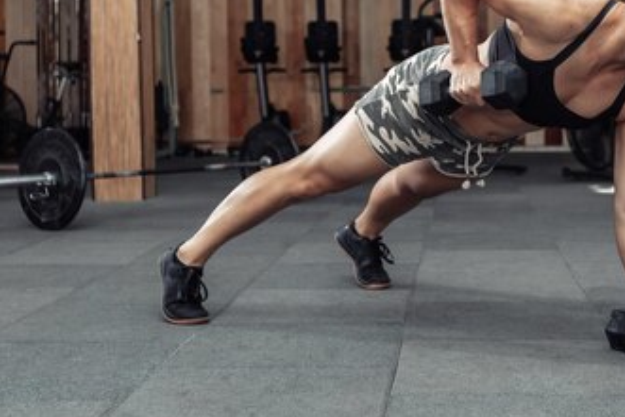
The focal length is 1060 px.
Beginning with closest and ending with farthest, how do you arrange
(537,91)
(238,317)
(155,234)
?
(537,91) < (238,317) < (155,234)

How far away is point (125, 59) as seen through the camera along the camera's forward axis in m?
5.27

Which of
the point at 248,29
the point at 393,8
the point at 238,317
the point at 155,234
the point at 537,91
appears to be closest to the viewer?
the point at 537,91

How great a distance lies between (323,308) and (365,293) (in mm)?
215

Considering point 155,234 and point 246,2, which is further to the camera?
point 246,2

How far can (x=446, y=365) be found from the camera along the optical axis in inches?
80.1

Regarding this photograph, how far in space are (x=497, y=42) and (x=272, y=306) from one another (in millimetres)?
927

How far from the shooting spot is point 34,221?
421cm

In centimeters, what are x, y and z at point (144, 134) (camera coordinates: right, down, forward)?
(-84, -37, 538)

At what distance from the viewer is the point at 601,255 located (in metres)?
3.32

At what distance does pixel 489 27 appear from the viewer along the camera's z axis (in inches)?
362

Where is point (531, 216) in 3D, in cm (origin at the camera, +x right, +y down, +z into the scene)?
(93, 3, 445)

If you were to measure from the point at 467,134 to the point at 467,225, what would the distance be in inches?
80.6

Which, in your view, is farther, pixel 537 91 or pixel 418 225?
pixel 418 225

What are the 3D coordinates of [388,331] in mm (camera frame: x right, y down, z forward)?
(167, 269, 2338)

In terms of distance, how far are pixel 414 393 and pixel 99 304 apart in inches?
44.3

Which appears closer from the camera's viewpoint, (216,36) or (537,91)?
(537,91)

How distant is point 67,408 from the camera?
5.93 ft

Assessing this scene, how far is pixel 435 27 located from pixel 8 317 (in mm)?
4370

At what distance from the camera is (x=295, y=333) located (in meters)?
2.34

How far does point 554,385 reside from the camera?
186 centimetres

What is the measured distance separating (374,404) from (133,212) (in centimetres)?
324

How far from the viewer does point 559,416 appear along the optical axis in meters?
1.69
